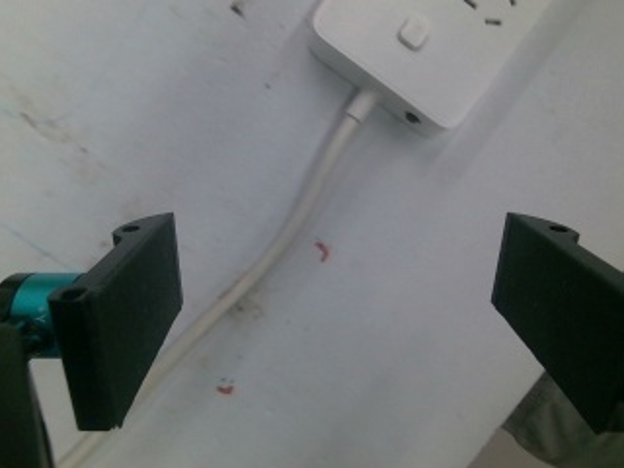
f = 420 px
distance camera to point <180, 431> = 23.9 cm
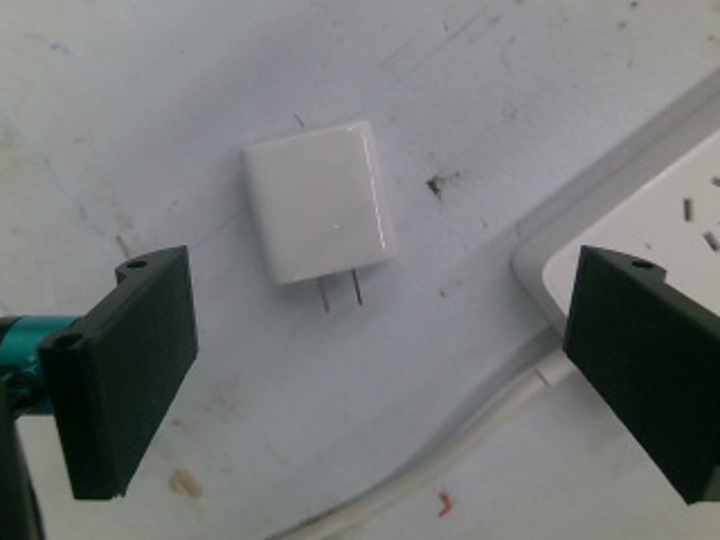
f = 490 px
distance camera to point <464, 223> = 19.4 cm
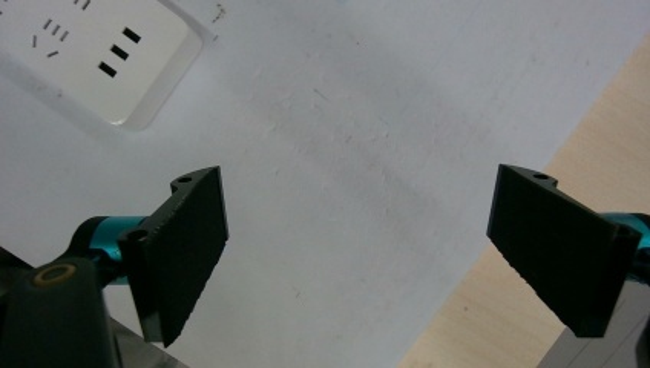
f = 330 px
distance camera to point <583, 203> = 27.3 cm
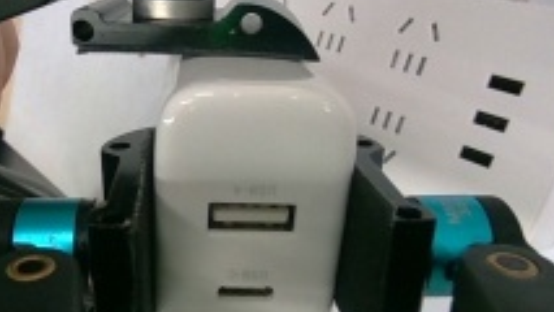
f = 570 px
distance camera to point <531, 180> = 21.3 cm
